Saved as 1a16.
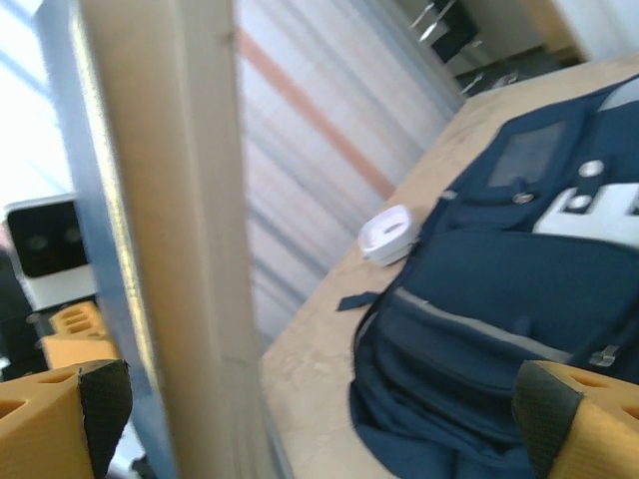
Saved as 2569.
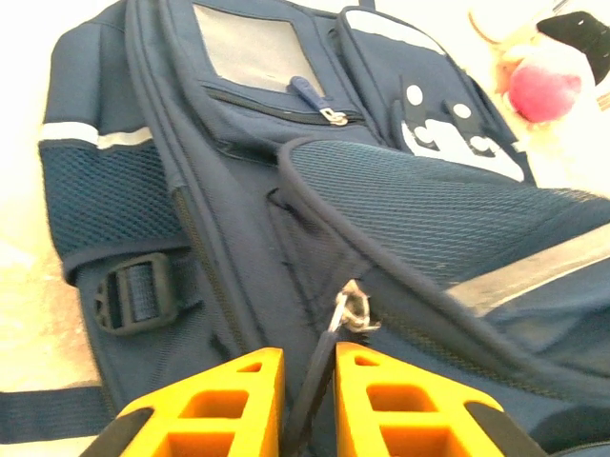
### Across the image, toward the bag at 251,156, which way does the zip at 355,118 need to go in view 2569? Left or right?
left

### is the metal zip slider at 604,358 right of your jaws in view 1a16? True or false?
True.

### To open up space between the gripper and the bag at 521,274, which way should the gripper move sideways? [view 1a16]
left

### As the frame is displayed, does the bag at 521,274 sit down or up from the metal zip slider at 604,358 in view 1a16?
up

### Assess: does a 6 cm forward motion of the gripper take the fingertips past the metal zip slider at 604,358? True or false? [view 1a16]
False.

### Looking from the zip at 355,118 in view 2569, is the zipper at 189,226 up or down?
down

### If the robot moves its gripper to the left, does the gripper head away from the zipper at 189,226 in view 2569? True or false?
False.

